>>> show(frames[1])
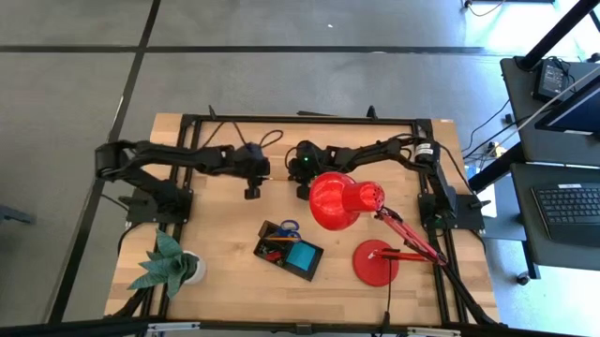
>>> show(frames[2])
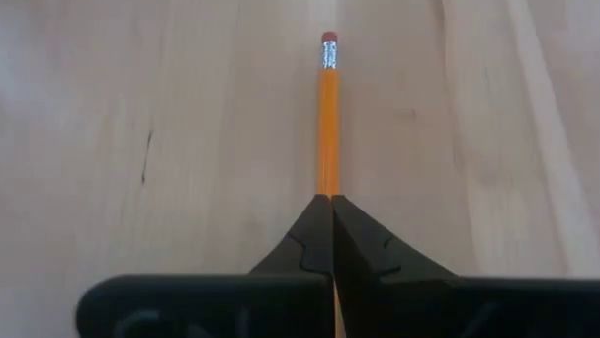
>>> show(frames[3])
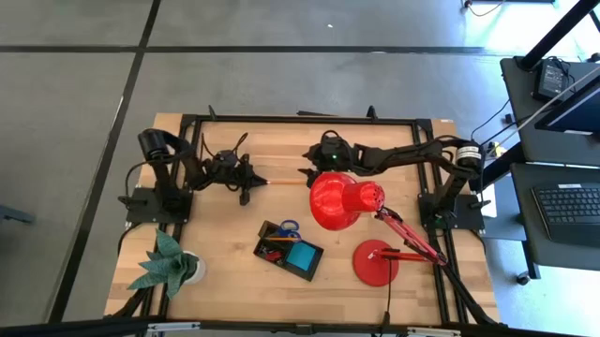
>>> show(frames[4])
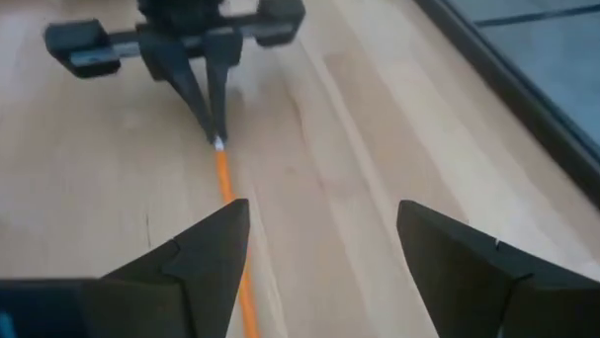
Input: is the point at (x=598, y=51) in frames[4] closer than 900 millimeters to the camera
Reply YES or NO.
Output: NO
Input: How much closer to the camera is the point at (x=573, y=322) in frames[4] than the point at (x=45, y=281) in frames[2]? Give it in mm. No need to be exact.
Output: 46 millimeters
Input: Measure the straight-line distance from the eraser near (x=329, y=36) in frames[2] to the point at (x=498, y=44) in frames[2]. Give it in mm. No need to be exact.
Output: ~72 millimeters
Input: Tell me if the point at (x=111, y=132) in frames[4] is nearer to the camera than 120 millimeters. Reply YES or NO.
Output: NO
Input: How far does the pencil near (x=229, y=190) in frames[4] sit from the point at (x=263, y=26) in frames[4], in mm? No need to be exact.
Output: ~130 millimeters
